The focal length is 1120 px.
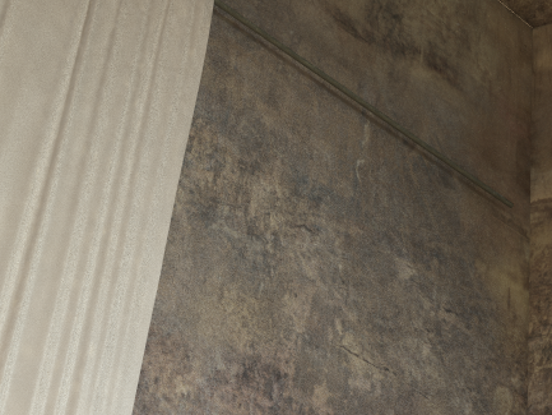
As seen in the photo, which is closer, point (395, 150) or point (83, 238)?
point (83, 238)

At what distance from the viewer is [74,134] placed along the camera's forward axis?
815 cm

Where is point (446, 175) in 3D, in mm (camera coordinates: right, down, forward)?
(1635, -298, 10977)

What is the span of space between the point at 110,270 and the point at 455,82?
5.27m

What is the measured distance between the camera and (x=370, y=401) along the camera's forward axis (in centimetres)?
892

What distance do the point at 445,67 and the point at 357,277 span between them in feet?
10.4

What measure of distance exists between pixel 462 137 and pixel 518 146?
90 cm

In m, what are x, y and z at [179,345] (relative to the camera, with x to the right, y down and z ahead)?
(-0.69, 0.97, 8.01)

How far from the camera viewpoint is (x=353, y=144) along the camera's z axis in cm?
1030

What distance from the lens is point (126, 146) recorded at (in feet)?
27.5

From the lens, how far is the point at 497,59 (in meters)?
12.5

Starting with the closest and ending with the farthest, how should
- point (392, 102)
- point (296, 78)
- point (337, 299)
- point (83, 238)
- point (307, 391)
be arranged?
point (83, 238) < point (307, 391) < point (337, 299) < point (296, 78) < point (392, 102)

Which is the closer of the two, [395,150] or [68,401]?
[68,401]

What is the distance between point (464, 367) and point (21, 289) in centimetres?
429

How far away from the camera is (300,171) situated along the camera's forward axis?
9682 mm

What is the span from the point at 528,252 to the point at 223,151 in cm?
367

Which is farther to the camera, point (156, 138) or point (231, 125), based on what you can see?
point (231, 125)

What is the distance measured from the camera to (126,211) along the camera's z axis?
807 cm

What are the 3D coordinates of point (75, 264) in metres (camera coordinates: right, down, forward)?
(-1.32, 0.38, 7.60)

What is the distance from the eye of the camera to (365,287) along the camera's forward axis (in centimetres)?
951

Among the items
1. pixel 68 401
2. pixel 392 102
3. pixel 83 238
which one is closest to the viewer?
pixel 68 401

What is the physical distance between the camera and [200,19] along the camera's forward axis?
9483 millimetres

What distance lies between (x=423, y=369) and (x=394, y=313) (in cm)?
54
